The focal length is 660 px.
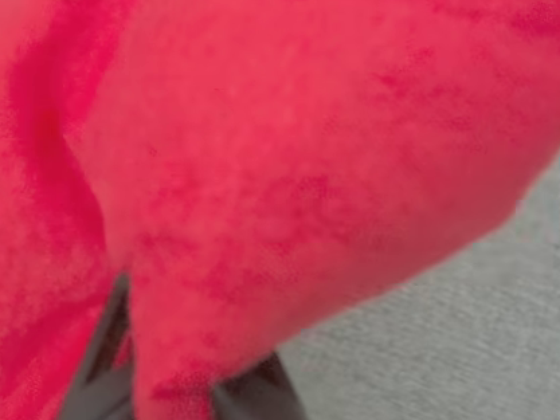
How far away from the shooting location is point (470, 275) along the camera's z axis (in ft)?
0.717

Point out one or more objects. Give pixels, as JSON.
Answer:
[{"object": "cloth", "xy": [185, 106]}]

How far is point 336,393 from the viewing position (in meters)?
0.207

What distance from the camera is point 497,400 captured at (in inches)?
8.39

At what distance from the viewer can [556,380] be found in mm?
217

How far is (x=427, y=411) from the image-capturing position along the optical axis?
21.0 cm
